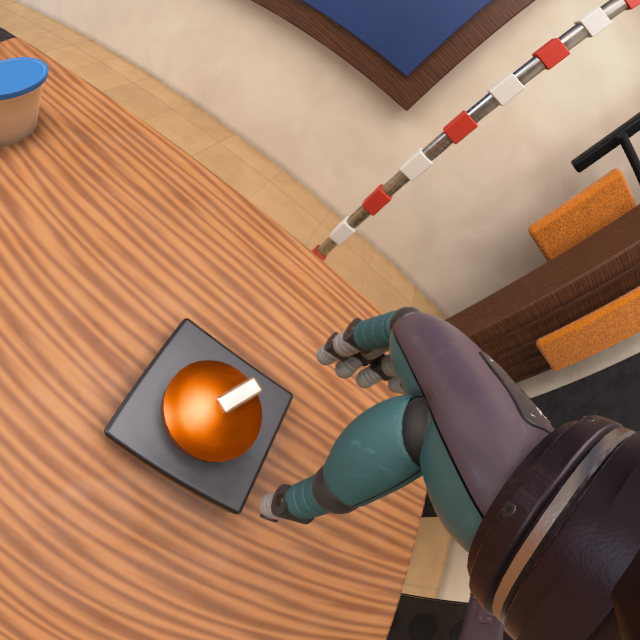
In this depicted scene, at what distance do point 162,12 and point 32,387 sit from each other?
2.384m

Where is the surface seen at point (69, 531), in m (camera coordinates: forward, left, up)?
(0.175, 0.210, -0.178)

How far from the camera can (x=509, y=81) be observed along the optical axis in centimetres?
57.9

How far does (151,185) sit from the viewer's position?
37.1 cm

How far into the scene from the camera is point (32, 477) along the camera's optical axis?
17.6cm

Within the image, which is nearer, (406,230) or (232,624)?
(232,624)

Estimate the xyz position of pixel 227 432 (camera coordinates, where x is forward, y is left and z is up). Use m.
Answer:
(0.250, 0.076, -0.093)

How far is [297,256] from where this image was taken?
47.5 cm

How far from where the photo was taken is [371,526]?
0.348m

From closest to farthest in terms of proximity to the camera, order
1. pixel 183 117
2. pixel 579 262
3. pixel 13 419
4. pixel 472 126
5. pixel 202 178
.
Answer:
pixel 13 419
pixel 202 178
pixel 472 126
pixel 579 262
pixel 183 117

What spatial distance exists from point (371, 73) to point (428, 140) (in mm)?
477

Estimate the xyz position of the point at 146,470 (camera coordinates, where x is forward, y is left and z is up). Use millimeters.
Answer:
(243, 156, -135)

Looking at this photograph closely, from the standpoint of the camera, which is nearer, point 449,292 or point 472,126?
point 472,126

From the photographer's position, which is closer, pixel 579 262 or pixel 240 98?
pixel 579 262

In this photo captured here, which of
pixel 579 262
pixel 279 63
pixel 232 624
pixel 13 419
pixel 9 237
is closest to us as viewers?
pixel 13 419

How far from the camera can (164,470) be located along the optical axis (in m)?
0.229

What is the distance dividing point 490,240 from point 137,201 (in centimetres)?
194.4

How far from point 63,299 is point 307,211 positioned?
1.730 meters

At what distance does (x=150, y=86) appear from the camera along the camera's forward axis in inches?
60.82

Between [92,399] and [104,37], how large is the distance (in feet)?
9.248

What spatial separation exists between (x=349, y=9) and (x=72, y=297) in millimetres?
1641

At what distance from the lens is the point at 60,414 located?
0.706 feet

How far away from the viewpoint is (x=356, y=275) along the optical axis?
186.2 centimetres
